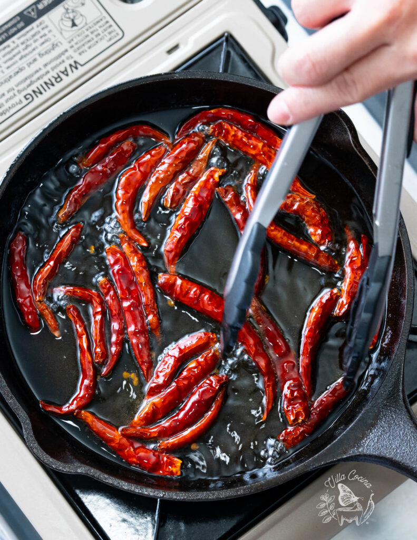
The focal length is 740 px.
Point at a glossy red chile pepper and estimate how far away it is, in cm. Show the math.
Location: (132, 308)
Edge pixels: (113, 245), (149, 379)
Size in the image = sqrt((149 - 113)^2 + (379 - 245)^2) = 139 px
Actual size: about 8.0 cm
Distance = focal length * actual size / size in the image = 740 * 8.0 / 139 = 42.6 cm
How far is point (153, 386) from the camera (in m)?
0.413
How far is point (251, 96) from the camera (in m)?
0.446
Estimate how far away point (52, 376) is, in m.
0.420
